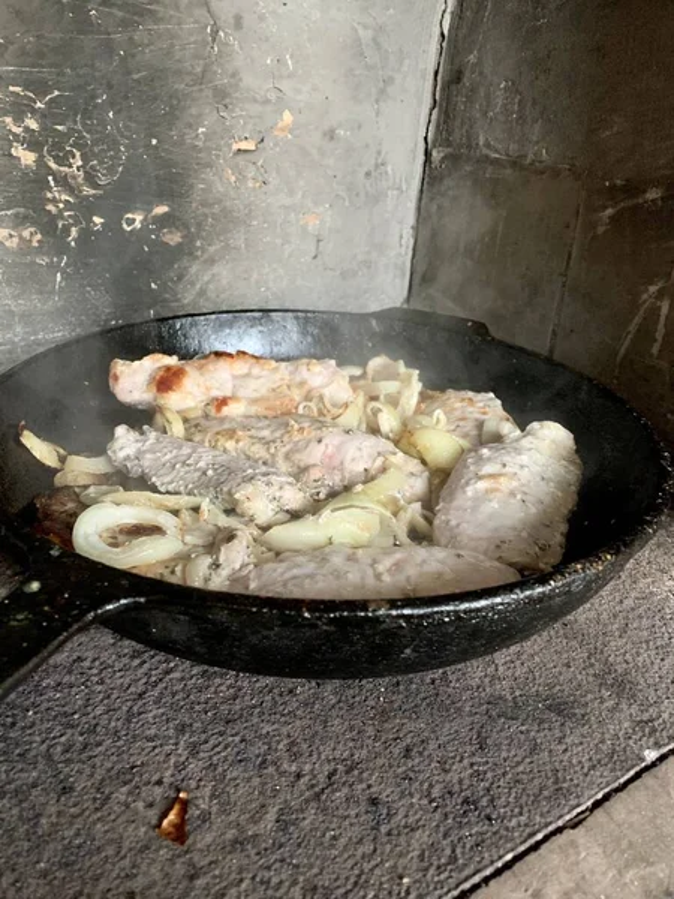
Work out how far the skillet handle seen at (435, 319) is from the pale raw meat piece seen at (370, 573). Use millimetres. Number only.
231

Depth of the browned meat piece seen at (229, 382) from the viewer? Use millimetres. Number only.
520

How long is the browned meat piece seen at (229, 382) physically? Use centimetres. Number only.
11.6

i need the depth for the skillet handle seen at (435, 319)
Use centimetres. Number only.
59.3

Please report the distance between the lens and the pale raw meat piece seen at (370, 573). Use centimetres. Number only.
39.8

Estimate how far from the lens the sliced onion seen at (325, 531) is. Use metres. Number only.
0.431

